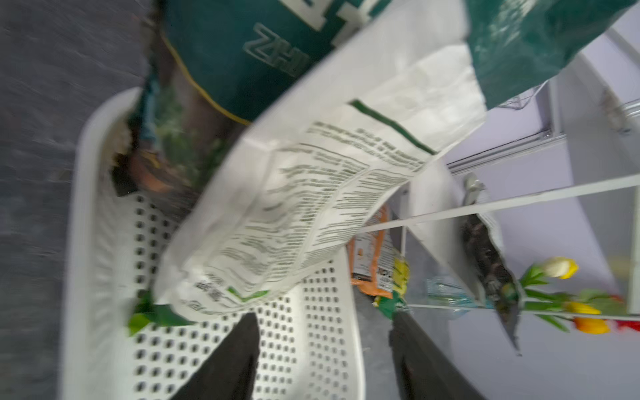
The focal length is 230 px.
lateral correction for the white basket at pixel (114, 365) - Left
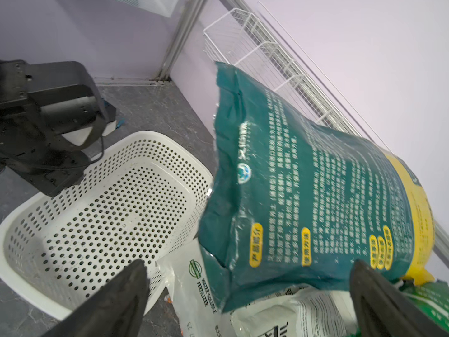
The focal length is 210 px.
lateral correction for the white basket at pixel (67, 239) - Left
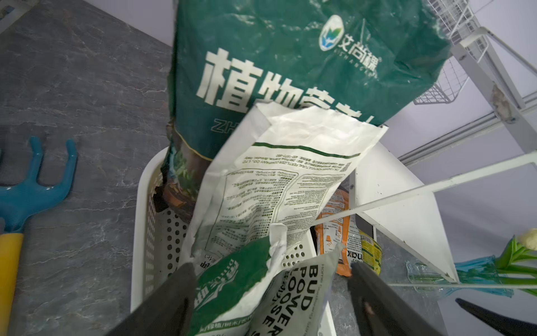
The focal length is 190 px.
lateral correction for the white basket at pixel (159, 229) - Left
